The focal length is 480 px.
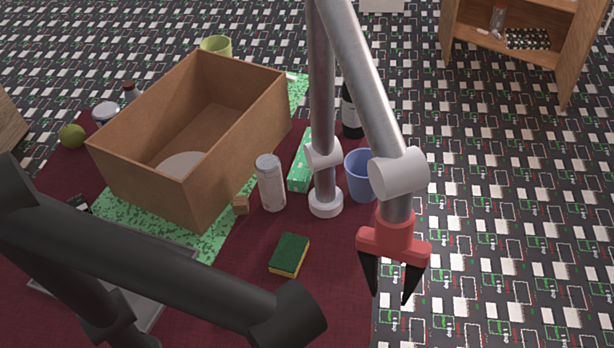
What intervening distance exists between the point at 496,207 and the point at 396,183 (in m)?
1.33

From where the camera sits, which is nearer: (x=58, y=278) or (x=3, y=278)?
(x=58, y=278)

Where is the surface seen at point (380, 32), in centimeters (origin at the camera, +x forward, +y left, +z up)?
(262.9, -40.4, 77.4)

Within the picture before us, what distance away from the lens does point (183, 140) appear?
1.22 metres

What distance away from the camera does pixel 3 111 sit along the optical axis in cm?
210.6

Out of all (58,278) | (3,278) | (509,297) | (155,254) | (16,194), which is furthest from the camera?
(509,297)

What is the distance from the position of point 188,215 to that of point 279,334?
59.3 centimetres

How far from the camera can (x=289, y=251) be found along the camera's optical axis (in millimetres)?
943

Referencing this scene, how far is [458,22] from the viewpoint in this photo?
103.87 inches

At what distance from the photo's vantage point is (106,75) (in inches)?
99.58

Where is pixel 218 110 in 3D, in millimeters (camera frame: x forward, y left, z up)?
(1290, 239, 171)

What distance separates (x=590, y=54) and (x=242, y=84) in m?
1.99

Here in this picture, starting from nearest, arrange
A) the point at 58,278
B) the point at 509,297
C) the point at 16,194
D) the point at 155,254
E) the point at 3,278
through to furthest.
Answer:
1. the point at 16,194
2. the point at 155,254
3. the point at 58,278
4. the point at 3,278
5. the point at 509,297

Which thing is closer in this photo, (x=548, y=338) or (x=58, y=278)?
(x=58, y=278)

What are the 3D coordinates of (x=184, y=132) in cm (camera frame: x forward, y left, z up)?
(123.9, 31.8, 10.8)

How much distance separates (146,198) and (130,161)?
0.372 feet

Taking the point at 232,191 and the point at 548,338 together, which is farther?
the point at 548,338

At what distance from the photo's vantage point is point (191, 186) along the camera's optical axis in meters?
0.92

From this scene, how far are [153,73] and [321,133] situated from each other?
1.91m

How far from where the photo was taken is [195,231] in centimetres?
101.2

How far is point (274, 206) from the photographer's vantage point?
1.02 metres

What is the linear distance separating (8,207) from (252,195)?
28.59 inches

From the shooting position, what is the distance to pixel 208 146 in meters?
1.20
